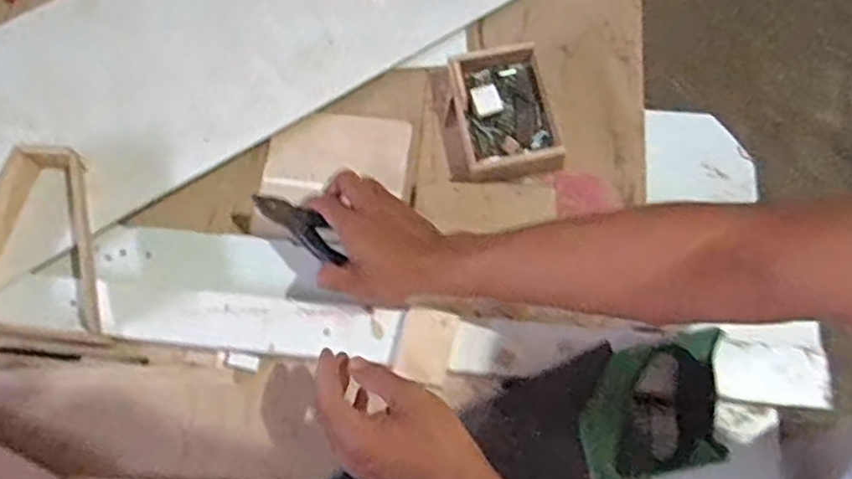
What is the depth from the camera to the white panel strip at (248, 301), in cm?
67.4
